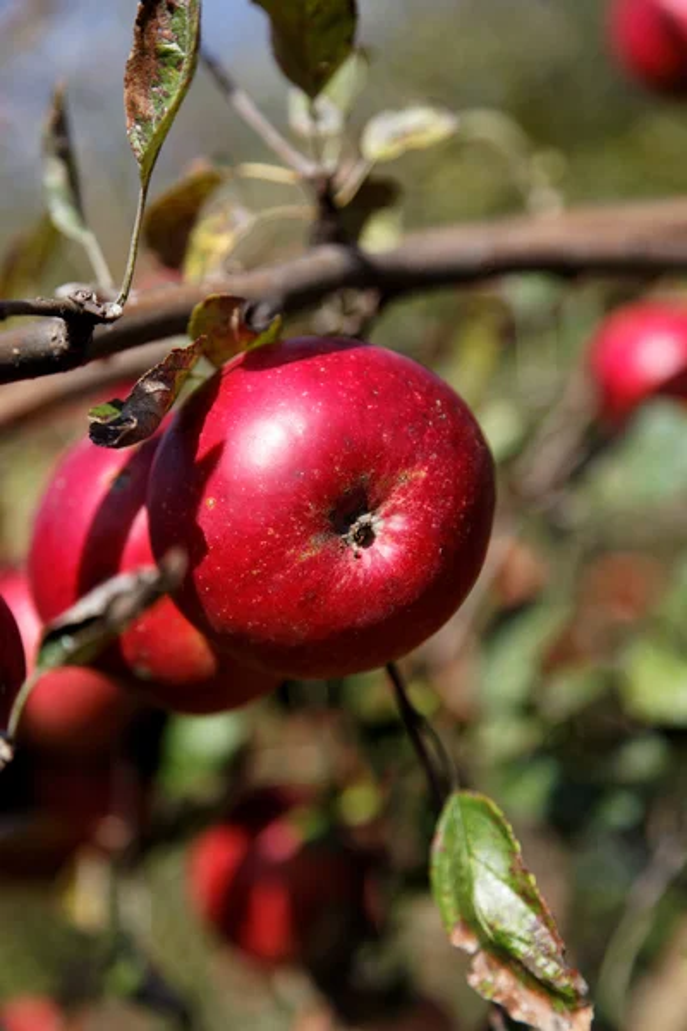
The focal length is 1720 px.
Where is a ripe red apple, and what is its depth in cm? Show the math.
Location: (323, 506)
Edges: (179, 591), (478, 427)
Span in the image = sqrt((478 - 179)^2 + (591 - 427)^2) = 341 px
True span: about 6.9 cm
Distance = focal length * true span / span in the image = 1720 * 6.9 / 341 = 34.8 cm
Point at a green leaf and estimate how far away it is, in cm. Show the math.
Location: (502, 918)
Edges: (447, 801), (557, 1030)
Span in the image = sqrt((557 - 447)^2 + (1030 - 801)^2) = 254 px
True span: about 5.3 cm
Distance = focal length * true span / span in the image = 1720 * 5.3 / 254 = 35.9 cm
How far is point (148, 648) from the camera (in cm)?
39.4
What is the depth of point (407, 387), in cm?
35.4
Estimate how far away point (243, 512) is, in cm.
34.3
